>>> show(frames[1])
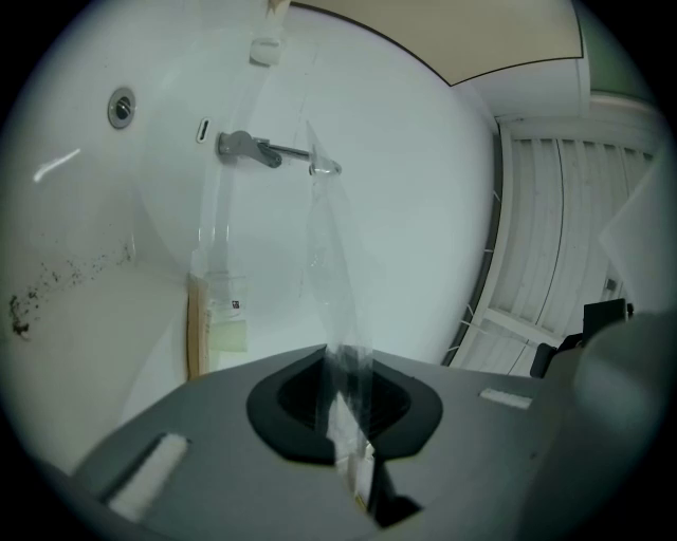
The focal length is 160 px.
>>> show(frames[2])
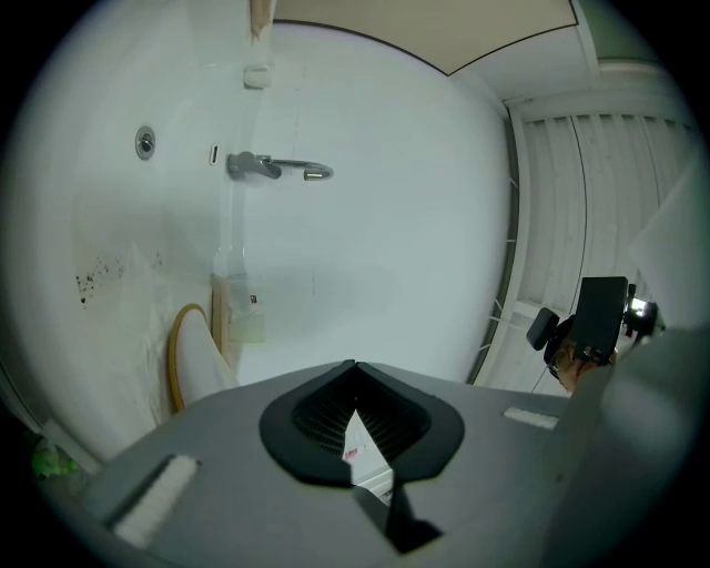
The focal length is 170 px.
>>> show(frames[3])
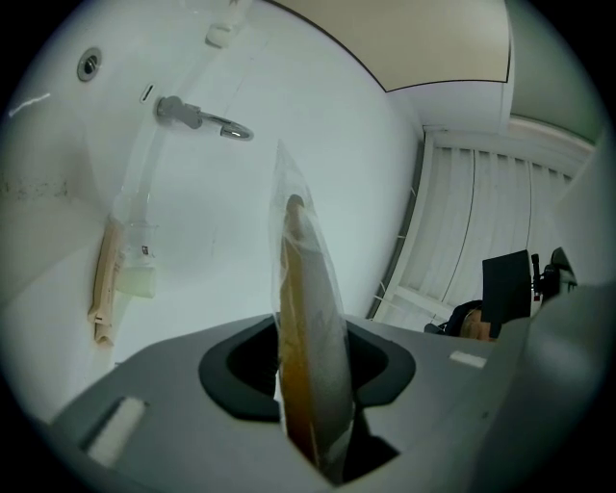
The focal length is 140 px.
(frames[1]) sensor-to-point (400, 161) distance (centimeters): 51.5
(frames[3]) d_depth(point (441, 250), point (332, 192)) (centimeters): 51.0
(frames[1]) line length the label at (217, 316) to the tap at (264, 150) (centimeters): 35.6
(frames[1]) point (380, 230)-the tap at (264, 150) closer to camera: tap at (264, 150)
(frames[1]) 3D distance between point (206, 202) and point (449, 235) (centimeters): 103.8
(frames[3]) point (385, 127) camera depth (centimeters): 79.5
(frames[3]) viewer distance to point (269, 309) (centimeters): 62.8
